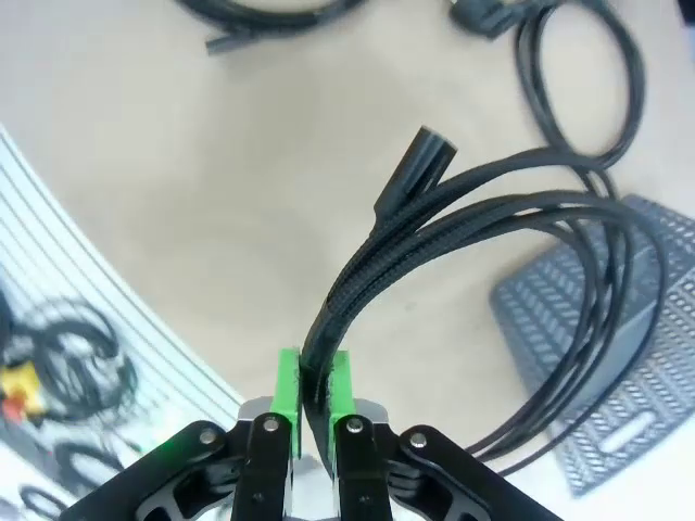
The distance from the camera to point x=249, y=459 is 8.7 cm.
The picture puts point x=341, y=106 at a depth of 25.8 cm.
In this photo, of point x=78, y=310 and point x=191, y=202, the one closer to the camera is point x=191, y=202.
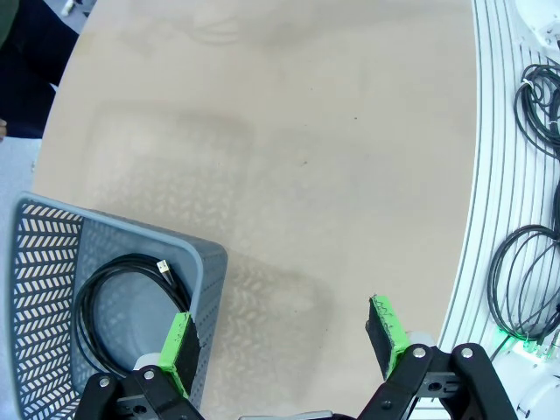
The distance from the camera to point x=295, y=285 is 34.8 cm.
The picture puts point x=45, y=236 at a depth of 29.2 cm.
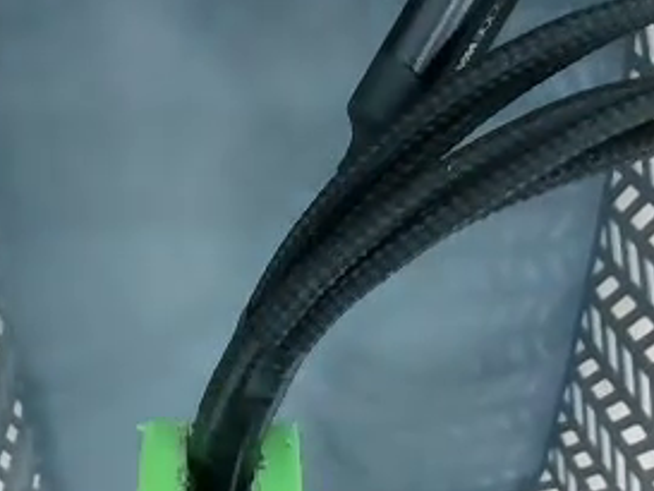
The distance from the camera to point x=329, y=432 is 32.4 cm.
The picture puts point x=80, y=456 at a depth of 31.0 cm.
